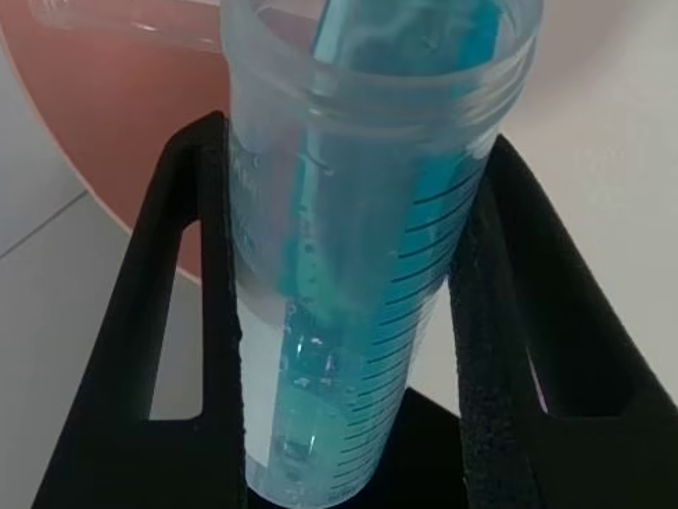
Give me the range from the camera to the point at (97, 254). Answer in a sentence.
From where the picture was taken, the point at (97, 254) is about 19.0 inches away.
Check: the pink bowl at (106, 99) nearer than 20 inches to camera? Return a boolean.
true
What's the distance from my viewpoint to the point at (282, 97)? Answer in a sentence.
The image puts the point at (282, 97) at a depth of 3.7 inches.
Which object, the point at (164, 136) or the point at (279, 136), has more distance to the camera? Answer in a sentence.
Of the two, the point at (164, 136) and the point at (279, 136), the farther is the point at (164, 136).
How far does the point at (357, 237) lie from the point of view of this shot? Answer in a sentence.
The point at (357, 237) has a depth from the camera of 4.2 inches.
How far away from the viewer does the point at (413, 162) sit? Answer in a sentence.
From where the picture was taken, the point at (413, 162) is about 3.9 inches away.
